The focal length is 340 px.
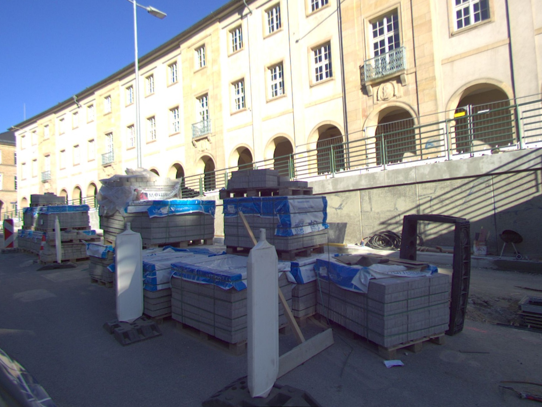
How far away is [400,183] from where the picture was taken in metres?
10.5

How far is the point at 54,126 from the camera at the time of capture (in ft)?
136

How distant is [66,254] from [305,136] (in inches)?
525

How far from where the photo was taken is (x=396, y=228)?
10.7 meters

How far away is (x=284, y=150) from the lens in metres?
23.8

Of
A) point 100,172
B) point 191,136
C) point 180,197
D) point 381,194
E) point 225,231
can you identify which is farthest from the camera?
point 100,172

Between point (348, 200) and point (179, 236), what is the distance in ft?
25.3

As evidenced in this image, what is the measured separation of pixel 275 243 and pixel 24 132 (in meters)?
47.9

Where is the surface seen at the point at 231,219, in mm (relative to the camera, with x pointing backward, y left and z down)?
(-4754, 551, 224)

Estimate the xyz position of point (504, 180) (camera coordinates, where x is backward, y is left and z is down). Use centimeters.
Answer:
(-865, -616, -58)

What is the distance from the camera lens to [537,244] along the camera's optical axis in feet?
27.0

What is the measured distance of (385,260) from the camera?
32.0ft

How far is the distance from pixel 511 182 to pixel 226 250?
780cm

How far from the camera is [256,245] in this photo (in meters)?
13.9

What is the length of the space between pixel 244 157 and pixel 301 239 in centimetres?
2192

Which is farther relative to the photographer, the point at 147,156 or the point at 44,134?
the point at 44,134

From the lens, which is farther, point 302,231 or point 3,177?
point 3,177

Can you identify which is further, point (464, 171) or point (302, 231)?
point (464, 171)

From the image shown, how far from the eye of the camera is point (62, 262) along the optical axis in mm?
8960

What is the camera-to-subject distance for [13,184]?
190 ft

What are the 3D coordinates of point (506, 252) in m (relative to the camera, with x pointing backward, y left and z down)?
(-8.38, -6.00, 1.20)

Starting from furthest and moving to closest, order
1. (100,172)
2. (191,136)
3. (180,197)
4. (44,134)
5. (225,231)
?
(44,134) > (100,172) > (191,136) > (180,197) > (225,231)

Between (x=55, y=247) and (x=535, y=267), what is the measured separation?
38.3 ft
